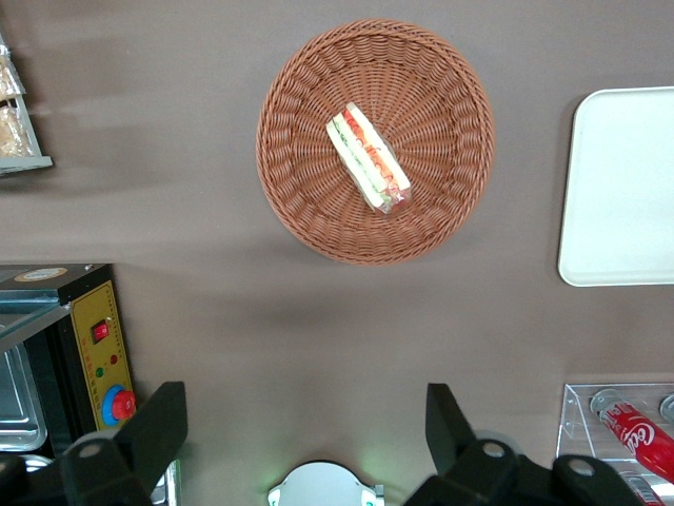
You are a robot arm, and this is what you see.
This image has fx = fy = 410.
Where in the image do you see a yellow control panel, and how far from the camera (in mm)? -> column 101, row 344, 581 mm
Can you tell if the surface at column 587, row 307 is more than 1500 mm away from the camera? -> no
